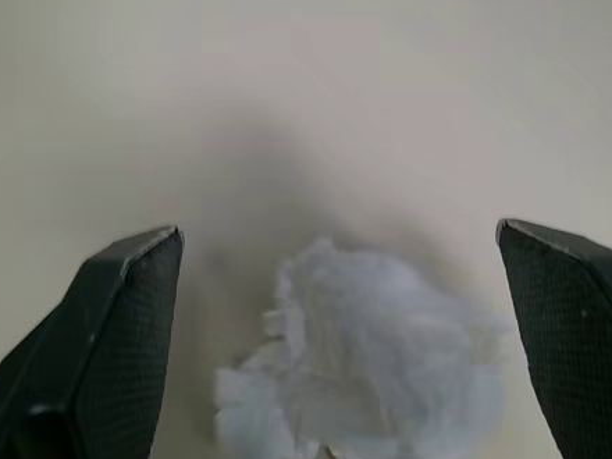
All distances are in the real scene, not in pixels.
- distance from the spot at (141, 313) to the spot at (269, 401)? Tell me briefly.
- Roughly 5.1 centimetres in a straight line.
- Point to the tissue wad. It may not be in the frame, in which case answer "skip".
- (369, 381)
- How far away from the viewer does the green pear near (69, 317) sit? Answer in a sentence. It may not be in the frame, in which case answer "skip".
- skip
